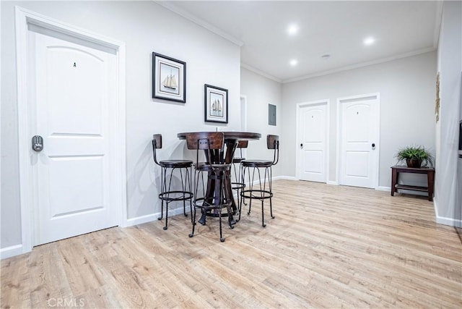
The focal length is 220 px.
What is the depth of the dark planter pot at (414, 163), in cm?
388.5
